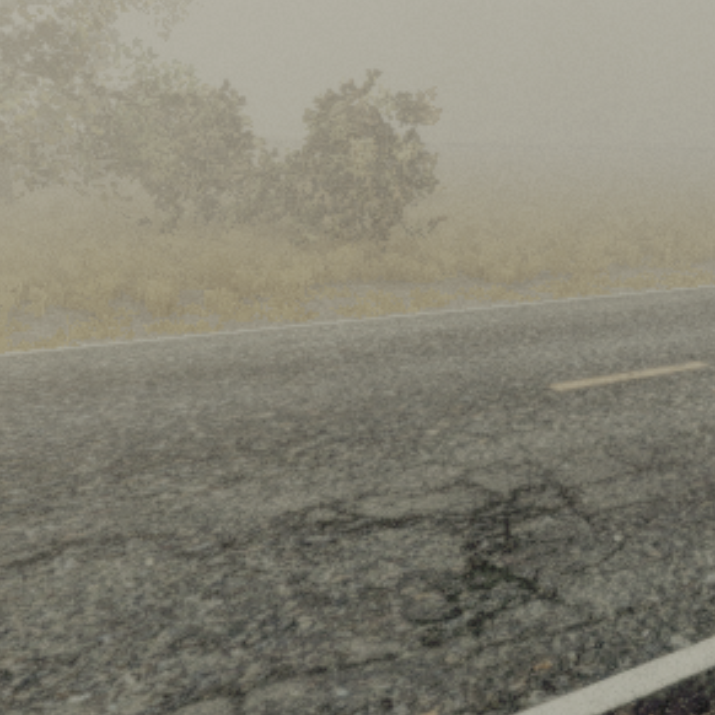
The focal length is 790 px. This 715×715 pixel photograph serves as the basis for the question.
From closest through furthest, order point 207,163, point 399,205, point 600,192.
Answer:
point 399,205
point 207,163
point 600,192

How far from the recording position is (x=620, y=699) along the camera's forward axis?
417 cm

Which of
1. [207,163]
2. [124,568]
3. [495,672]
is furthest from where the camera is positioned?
[207,163]

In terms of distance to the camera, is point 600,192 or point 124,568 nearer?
point 124,568

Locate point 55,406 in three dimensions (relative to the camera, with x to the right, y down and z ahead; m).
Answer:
(-2.76, 0.41, 7.70)

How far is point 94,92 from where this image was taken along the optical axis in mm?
16322

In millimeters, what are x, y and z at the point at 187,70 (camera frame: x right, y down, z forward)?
(-3404, -5949, 16116)

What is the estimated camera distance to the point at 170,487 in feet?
20.2

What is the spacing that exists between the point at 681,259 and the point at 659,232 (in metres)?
1.98

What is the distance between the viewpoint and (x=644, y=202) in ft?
79.8

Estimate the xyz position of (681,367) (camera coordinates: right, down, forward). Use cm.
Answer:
(381, 9, 887)

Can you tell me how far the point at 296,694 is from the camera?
4210 millimetres

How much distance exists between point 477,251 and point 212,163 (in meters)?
6.17

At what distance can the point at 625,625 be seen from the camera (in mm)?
4685

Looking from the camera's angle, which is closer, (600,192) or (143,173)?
(143,173)

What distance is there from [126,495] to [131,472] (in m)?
0.35

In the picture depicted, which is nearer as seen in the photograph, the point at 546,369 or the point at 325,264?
the point at 546,369

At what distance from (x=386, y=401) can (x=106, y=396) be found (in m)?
2.70

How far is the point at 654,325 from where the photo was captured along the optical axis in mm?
10676

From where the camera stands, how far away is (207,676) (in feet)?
14.2

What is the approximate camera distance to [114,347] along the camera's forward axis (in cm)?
974

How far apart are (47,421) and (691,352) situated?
23.7ft
